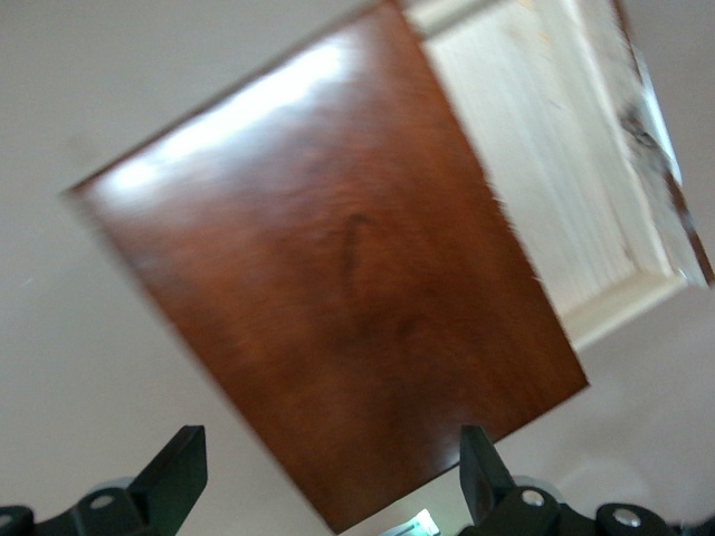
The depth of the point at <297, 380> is 13 inches.
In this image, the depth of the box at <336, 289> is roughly 13 inches.
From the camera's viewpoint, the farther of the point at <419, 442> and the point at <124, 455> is the point at <124, 455>.
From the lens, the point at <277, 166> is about 12 inches away.
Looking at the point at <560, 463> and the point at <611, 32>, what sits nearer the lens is the point at <611, 32>.
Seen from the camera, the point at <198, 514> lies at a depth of 23 inches.
